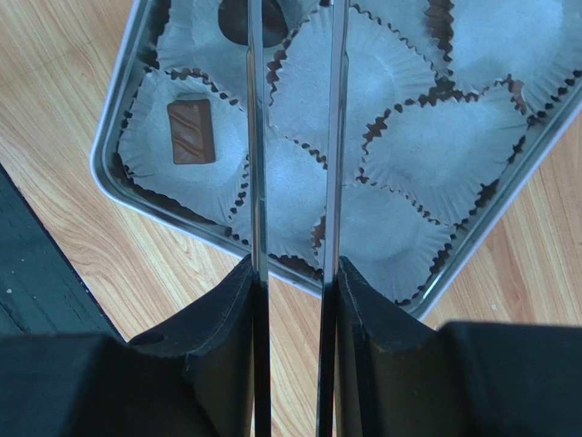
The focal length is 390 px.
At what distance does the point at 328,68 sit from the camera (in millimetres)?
183

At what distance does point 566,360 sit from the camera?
0.032m

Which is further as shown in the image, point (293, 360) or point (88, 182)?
point (293, 360)

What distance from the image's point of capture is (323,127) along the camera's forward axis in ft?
0.628

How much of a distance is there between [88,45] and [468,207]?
0.738 ft

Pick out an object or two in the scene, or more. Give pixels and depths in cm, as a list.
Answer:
- glossy brown bar (190,132): 21.0 cm
- shiny round-cornered tin (103,164): 19.4 cm
- free fluted paper cup (448,145): 19.1 cm

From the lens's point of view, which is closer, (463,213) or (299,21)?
(299,21)

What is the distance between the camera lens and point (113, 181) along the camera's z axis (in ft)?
0.643

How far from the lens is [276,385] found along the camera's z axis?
29.3 cm

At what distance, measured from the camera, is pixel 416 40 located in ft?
0.589

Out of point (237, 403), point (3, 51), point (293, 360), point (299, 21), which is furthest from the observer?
point (293, 360)

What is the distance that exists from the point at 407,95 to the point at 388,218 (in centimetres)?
7.6

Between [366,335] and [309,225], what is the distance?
13.9 centimetres

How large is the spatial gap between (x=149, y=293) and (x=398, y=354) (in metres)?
0.257

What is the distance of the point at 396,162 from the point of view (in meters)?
0.197

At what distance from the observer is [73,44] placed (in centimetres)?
21.8

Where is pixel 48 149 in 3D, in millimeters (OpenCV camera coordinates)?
(-149, -43, 241)

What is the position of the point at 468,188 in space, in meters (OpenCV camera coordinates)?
(0.090, -0.015, 0.197)
